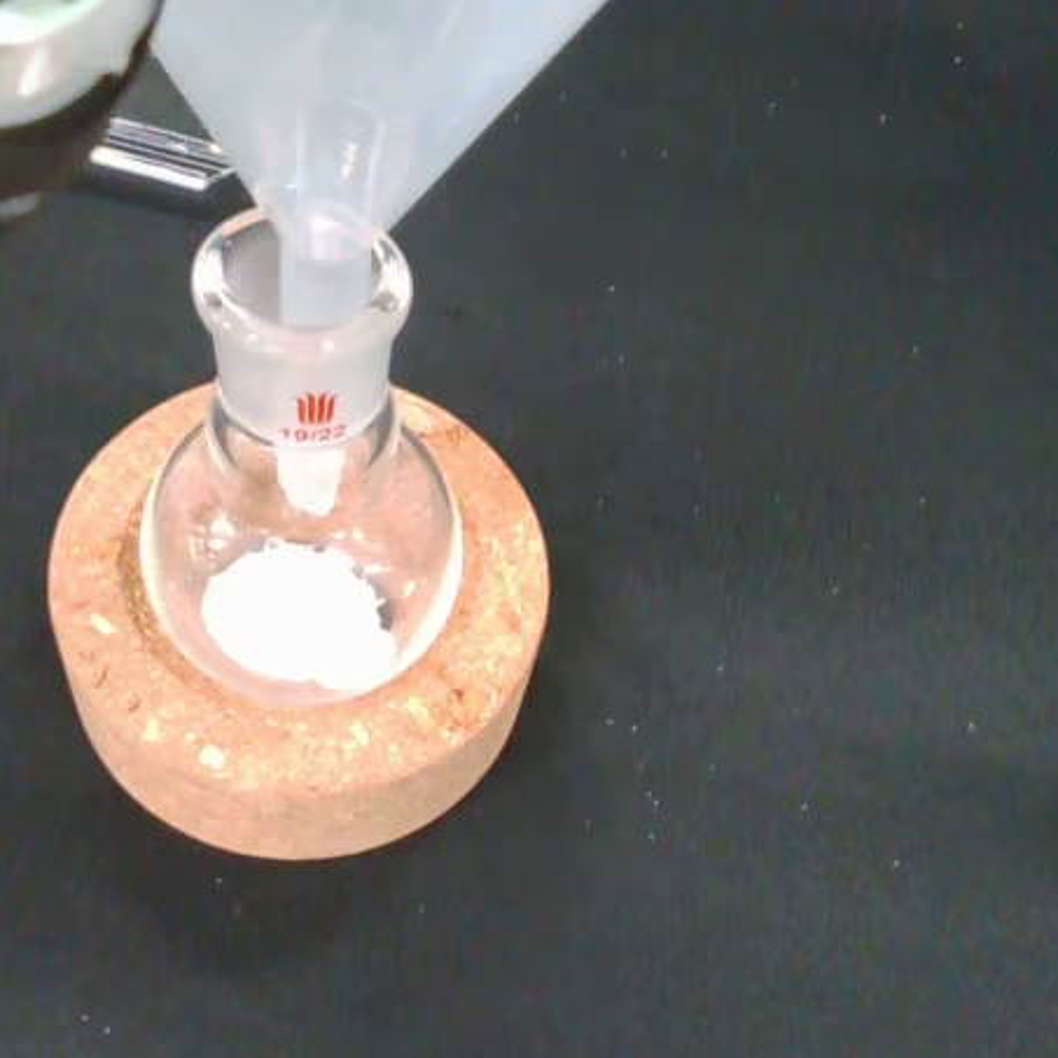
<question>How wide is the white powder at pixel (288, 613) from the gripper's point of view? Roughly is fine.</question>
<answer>Around 3cm</answer>
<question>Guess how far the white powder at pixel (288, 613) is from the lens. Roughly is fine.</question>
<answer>Around 21cm</answer>
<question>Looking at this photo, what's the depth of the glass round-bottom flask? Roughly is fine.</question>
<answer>Around 21cm</answer>
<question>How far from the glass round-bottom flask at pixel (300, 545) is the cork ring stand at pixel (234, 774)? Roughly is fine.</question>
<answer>Around 3cm</answer>
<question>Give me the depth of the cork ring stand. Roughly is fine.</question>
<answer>Around 21cm</answer>
